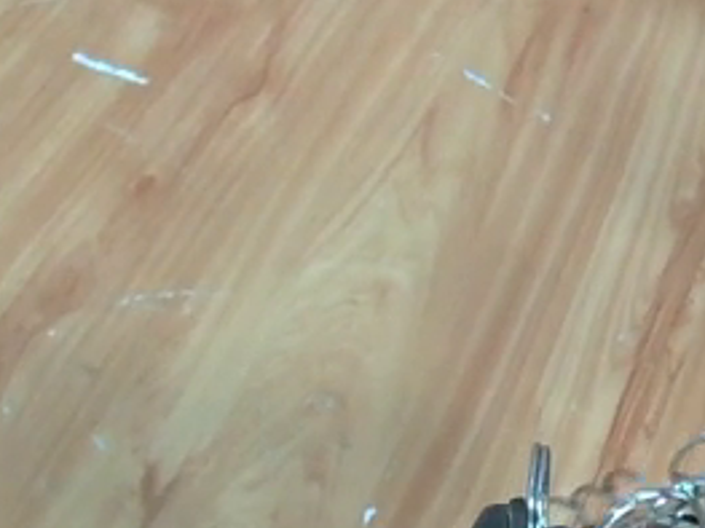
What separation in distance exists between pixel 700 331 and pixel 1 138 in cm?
27.2

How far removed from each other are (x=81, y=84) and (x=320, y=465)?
16.2 centimetres

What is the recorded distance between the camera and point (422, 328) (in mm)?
393

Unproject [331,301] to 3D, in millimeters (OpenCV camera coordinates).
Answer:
(-7, 14, 390)

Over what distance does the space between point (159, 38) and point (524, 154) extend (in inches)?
5.76

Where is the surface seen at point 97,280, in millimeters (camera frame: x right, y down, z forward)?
(-84, 7, 375)

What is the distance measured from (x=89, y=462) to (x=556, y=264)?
0.624ft

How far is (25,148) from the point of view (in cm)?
39.0

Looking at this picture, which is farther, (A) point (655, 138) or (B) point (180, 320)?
(A) point (655, 138)

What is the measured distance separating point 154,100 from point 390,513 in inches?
6.84

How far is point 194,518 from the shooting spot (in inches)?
13.60

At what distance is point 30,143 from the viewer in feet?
1.283

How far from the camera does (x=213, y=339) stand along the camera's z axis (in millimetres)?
374

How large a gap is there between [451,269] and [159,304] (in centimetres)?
10.8

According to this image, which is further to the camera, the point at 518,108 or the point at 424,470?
the point at 518,108

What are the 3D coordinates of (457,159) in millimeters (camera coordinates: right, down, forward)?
(43, -41, 428)

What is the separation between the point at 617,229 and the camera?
0.432 meters

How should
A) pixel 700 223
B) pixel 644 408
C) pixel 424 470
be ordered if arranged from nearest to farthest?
pixel 424 470 → pixel 644 408 → pixel 700 223

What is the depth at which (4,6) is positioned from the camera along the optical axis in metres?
0.412

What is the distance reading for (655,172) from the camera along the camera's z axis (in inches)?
17.69

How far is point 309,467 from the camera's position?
361mm

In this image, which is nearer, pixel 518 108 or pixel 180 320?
pixel 180 320

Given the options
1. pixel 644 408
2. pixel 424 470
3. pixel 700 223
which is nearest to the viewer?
pixel 424 470
